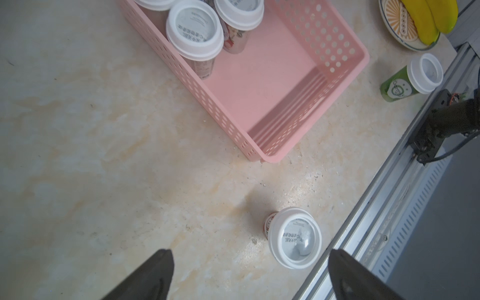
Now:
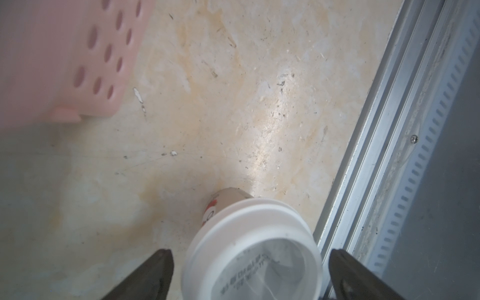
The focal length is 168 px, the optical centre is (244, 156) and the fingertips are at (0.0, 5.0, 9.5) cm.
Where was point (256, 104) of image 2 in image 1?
[303, 181]
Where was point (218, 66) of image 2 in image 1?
[292, 160]
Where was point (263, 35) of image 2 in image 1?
[313, 156]
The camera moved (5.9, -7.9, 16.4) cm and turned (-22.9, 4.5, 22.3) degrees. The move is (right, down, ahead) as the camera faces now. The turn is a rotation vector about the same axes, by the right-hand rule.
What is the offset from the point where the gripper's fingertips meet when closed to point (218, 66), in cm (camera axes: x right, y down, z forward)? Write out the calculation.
Same point in image 1: (292, 160)
Lens distortion: small
Corrected for the turn = (292, 160) rotated by (22.9, -4.5, -22.3) degrees = (266, 74)
Parallax in x = 266 - 218 = 48 px
Pixels from centre = 266 - 244 = 22 px
Depth = (focal length * move right - pixels from centre * move ahead) / parallax = (168 * 5.9 - 22 * 16.4) / 48 = (991.2 - 360.8) / 48 = 630.4 / 48 = 13.1 cm
Right of the camera ≈ -2.1 cm
Down from the camera ≈ -6.6 cm
From the fingertips = (right, down, depth) - fingertips = (-2.1, -6.6, 13.1) - (0.0, 5.0, 9.5) = (-2.1, -11.6, 3.6) cm
Would closing now pinch that exact spot? no
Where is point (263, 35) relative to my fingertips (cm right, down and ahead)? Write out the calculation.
Same point in image 1: (313, 156)
Lens distortion: small, but non-square pixels can throw off triangulation
Estimated depth ≈ 13.4 cm
Right of the camera ≈ 1.5 cm
Down from the camera ≈ -9.0 cm
From the fingertips = (right, down, depth) - fingertips = (1.5, -9.0, 13.4) - (0.0, 5.0, 9.5) = (1.5, -14.0, 3.9) cm
Would closing now pinch that exact spot? no
